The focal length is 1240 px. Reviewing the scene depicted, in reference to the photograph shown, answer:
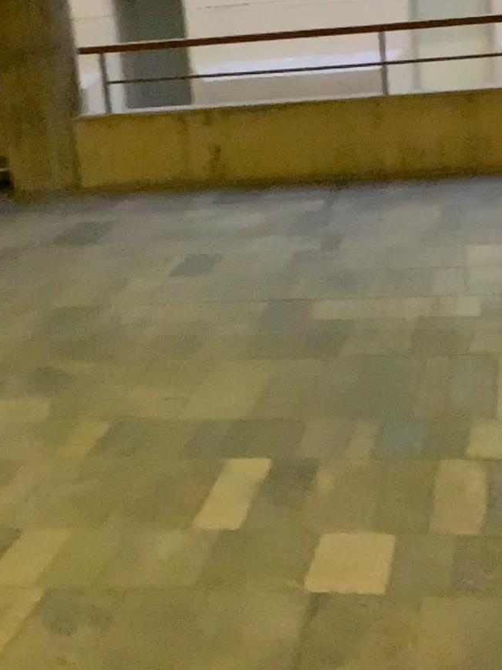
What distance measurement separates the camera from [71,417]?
4.15 m

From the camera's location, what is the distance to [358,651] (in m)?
2.68

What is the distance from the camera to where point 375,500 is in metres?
3.36

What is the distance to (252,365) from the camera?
4458mm

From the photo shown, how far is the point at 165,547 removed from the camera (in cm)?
322

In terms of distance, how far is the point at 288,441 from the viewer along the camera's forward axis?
12.5ft

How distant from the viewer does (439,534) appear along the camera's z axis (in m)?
3.14
